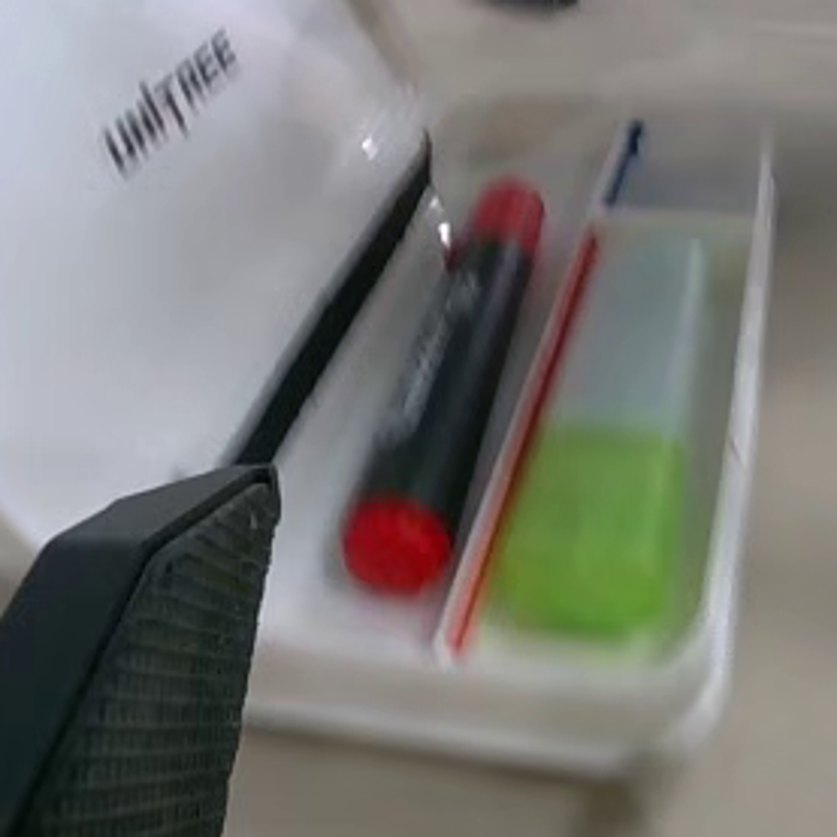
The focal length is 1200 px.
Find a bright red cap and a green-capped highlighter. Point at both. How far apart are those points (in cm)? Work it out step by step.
Bright red cap: at (394, 539), depth: about 18.8 cm
Green-capped highlighter: at (587, 551), depth: about 18.4 cm
Difference in the image plane: about 3.0 cm
Depth difference = 18.8 - 18.4 = 0.4 cm
Straight-line distance = sqrt(difference in the image plane^2 + depth difference^2) = sqrt(3.0^2 + 0.4^2) = 3.0 cm
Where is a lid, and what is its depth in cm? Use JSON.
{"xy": [37, 158], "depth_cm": 17.5}
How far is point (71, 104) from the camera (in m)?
0.184
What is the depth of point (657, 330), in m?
0.231
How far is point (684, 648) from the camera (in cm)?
17.4
